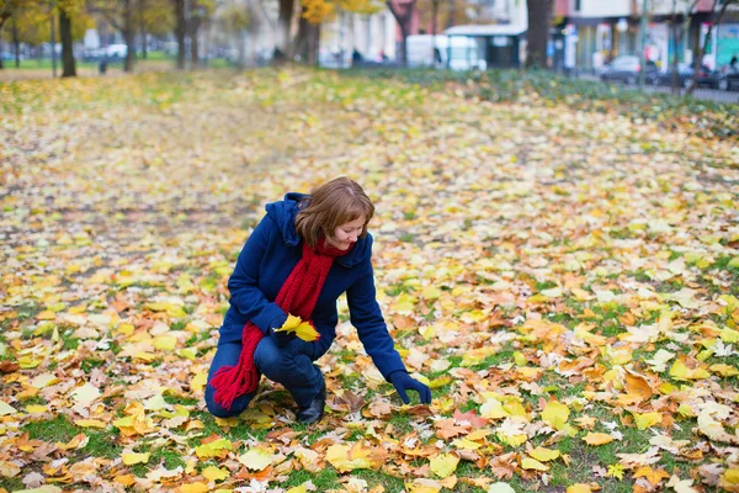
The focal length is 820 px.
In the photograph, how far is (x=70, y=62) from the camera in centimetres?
2495

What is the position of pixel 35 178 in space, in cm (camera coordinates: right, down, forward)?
(-431, -88, 1052)

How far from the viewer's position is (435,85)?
1623cm

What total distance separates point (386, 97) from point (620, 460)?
12.6 metres

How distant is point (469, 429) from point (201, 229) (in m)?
5.03

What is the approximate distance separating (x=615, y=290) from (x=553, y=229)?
5.70 ft

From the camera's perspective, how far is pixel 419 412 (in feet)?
12.5

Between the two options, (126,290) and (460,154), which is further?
(460,154)

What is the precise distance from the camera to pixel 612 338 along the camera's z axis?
178 inches

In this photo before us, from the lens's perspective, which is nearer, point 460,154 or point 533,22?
point 460,154

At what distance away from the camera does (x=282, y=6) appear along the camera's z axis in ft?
77.5

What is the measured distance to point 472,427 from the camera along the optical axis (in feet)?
11.8

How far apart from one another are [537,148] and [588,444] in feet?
24.6

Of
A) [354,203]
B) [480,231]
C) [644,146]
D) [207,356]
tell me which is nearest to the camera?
[354,203]

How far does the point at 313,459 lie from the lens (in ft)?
11.1

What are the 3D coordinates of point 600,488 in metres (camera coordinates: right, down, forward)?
(0.88, 0.92, 3.10)

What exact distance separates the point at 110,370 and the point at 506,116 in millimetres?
9504

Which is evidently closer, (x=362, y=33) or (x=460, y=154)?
(x=460, y=154)

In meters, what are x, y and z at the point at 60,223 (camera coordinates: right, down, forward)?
(-3.15, -0.23, 8.33)

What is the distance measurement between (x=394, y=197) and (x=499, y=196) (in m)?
1.14

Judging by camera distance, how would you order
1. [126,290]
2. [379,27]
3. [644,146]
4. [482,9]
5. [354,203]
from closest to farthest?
[354,203], [126,290], [644,146], [482,9], [379,27]

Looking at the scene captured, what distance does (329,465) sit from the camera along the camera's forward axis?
3379 millimetres

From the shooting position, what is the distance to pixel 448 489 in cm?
314
